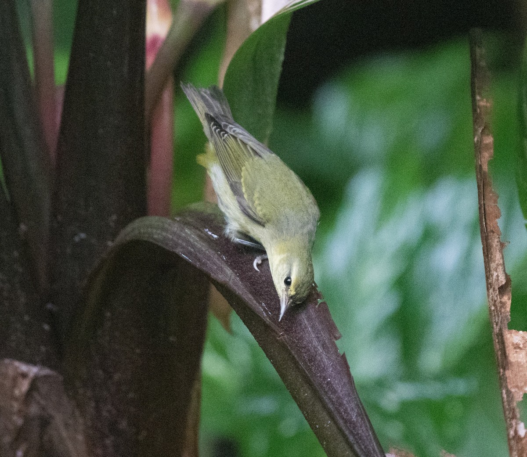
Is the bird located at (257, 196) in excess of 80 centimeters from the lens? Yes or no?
no
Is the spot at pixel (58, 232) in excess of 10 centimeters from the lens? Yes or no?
yes
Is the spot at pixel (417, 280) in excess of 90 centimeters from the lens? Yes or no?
no
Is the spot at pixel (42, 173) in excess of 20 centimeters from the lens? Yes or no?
yes
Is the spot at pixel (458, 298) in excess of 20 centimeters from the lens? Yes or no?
yes
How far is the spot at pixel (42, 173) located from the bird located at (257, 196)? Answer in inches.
~3.7 inches
